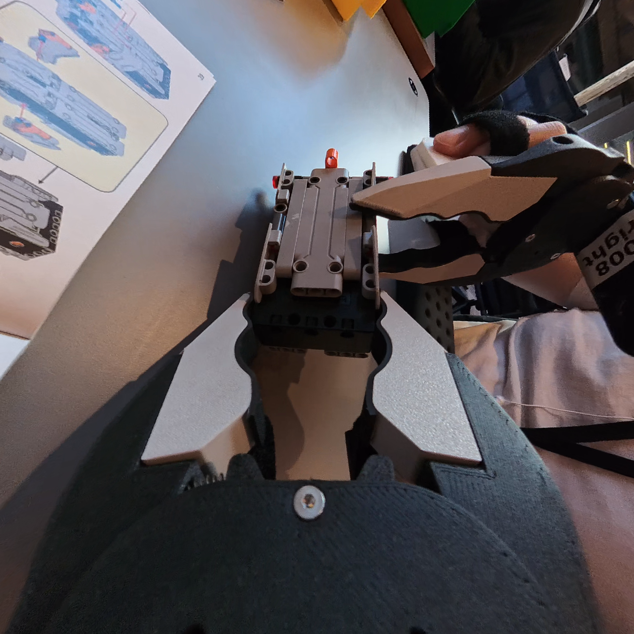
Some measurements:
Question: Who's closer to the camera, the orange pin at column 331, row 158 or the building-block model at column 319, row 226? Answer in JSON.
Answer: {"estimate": "building-block model"}

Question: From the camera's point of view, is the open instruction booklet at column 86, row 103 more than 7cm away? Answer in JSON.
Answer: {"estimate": true}

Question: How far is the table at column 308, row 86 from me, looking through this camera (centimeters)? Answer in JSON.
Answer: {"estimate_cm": 24.9}

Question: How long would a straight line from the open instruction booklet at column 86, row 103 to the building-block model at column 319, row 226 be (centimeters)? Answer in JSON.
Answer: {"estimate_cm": 11.3}

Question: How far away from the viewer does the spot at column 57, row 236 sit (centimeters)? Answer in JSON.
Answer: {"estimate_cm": 9.4}

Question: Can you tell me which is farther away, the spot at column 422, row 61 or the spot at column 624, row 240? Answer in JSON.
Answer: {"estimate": "spot at column 422, row 61"}

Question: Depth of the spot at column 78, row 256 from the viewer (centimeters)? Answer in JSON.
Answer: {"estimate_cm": 9.7}

